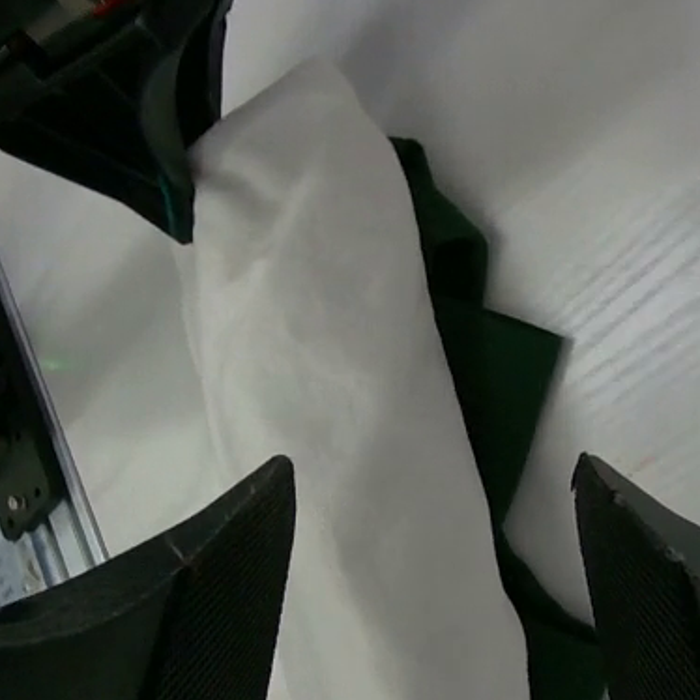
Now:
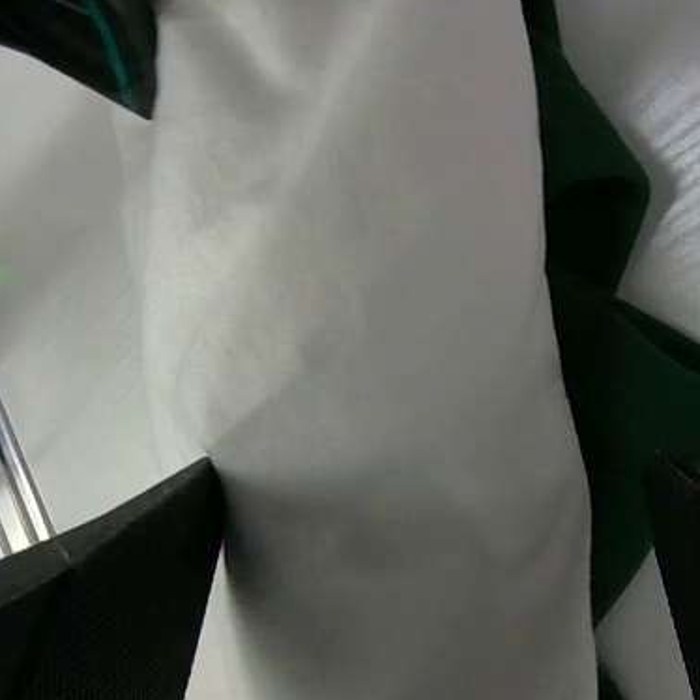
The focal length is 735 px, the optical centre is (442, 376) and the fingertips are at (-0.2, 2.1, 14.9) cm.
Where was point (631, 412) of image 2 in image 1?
[490, 364]
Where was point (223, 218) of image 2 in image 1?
[244, 270]
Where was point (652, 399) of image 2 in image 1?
[500, 354]
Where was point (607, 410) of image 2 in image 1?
[476, 366]
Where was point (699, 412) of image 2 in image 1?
[533, 355]
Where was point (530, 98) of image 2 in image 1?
[407, 201]
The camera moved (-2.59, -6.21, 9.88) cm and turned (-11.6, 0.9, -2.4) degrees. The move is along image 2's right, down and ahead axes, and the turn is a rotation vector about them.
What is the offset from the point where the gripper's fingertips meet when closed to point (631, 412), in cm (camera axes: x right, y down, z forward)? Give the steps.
In image 1: (490, 364)
Lens distortion: small
Without the rotation = (490, 364) rotated by (11.6, -0.9, 2.4) degrees = (483, 215)
Shift in y = 215 - 412 = -197 px
Pixels from centre = 215 - 376 = -161 px
Depth = (focal length * move down - pixels from centre * move ahead) / shift = (735 * (-6.21) - (-161) * 9.88) / (-197) = (-4564.35 - (-1590.68)) / (-197) = -2973.67 / (-197) = 15.1 cm
Right of the camera = (x - centre x) * depth / focal length = (631 - 442) * 15.1 / 735 = 3.9 cm
Down from the camera = (y - centre y) * depth / focal length = (412 - 376) * 15.1 / 735 = 0.7 cm
Offset = (right, down, depth) - fingertips = (3.9, 0.7, 15.1) - (-0.2, 2.1, 14.9) = (4.1, -1.4, 0.2) cm
Between the fingers? maybe
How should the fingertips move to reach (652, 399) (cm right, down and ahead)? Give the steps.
In image 1: (500, 354)
Lens distortion: small
Without the rotation = (500, 354) rotated by (11.6, -0.9, 2.4) degrees = (494, 205)
Shift in y = 205 - 399 = -194 px
Pixels from centre = 205 - 376 = -171 px
Depth = (focal length * move down - pixels from centre * move ahead) / shift = (735 * (-6.21) - (-171) * 9.88) / (-194) = (-4564.35 - (-1689.48)) / (-194) = -2874.87 / (-194) = 14.8 cm
Right of the camera = (x - centre x) * depth / focal length = (652 - 442) * 14.8 / 735 = 4.2 cm
Down from the camera = (y - centre y) * depth / focal length = (399 - 376) * 14.8 / 735 = 0.5 cm
Offset = (right, down, depth) - fingertips = (4.2, 0.5, 14.8) - (-0.2, 2.1, 14.9) = (4.4, -1.6, -0.1) cm
Between the fingers? maybe
